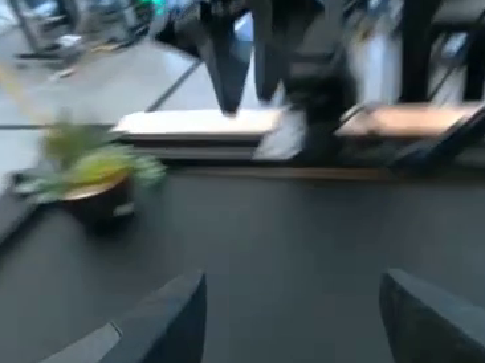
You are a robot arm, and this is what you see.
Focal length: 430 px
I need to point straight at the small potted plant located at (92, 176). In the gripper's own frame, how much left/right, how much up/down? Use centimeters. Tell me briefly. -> Move the gripper 19.8 centimeters left and 6.6 centimeters down.
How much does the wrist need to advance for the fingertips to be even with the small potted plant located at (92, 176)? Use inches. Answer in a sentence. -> The axial distance from the jaws to the small potted plant located at (92, 176) is 15.1 inches.
